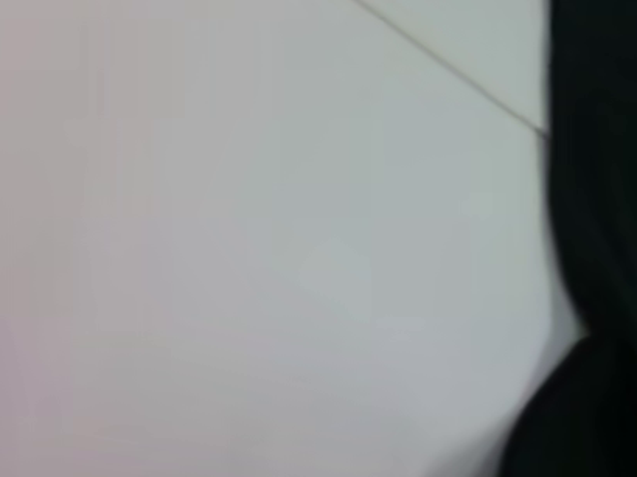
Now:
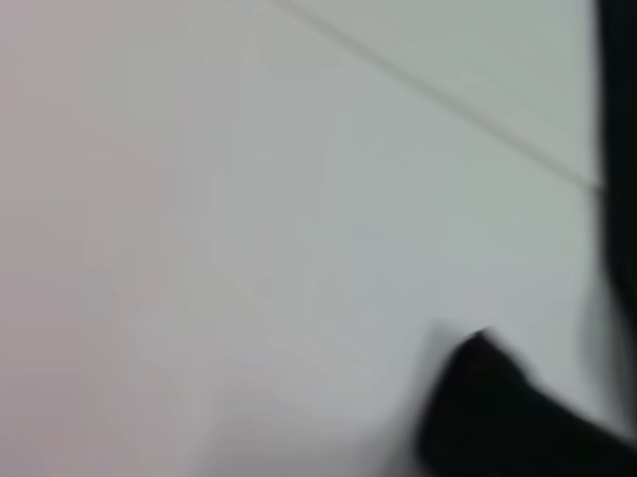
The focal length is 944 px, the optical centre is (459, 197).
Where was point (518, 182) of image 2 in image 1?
[456, 118]
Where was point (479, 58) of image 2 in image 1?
out of view
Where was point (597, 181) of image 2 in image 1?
[543, 125]
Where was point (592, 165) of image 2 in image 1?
[535, 111]
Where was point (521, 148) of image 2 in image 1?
[462, 85]
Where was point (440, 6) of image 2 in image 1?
out of view
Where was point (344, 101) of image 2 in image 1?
[272, 11]
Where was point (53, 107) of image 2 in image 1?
out of view
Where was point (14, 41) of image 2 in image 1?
out of view
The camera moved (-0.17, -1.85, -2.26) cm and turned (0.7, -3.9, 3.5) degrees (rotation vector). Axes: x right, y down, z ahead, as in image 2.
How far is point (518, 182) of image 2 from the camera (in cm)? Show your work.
Same point in image 1: (456, 118)
Lens distortion: small
Corrected for the turn = (456, 118) rotated by (-0.7, 3.9, -3.5) degrees = (516, 128)
Parallax in y = 128 - 182 = -54 px
Pixels from centre = 128 - 197 = -69 px
Depth = (focal length · move down - pixels from centre · move ahead) / parallax = (944 · (-1.85) - (-69) · (-2.26)) / (-54) = (-1746.4 - 155.94) / (-54) = -1902.34 / (-54) = 35.2 cm
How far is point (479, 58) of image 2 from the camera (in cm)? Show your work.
Same point in image 1: out of view, so can't triangulate
Estimated depth ≈ 39.0 cm
